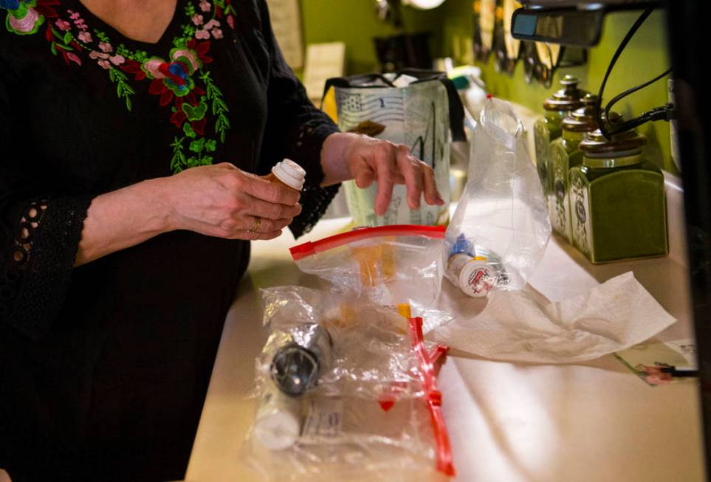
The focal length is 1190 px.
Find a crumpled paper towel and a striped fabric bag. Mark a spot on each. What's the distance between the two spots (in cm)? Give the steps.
Crumpled paper towel: at (558, 325), depth ≈ 111.2 cm
Striped fabric bag: at (405, 124), depth ≈ 151.7 cm
Gap across the image ≈ 26.1 cm
Depth gap = 151.7 - 111.2 = 40.5 cm
Distance = √(gap across the image² + depth gap²) = √(26.1² + 40.5²) = 48.2 cm
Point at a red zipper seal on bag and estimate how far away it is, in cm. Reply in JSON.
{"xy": [433, 396], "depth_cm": 96.8}
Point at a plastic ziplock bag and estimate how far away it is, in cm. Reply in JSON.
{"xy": [346, 394], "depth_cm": 97.7}
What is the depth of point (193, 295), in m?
1.28
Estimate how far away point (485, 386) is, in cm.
102.5
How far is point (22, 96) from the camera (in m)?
1.21
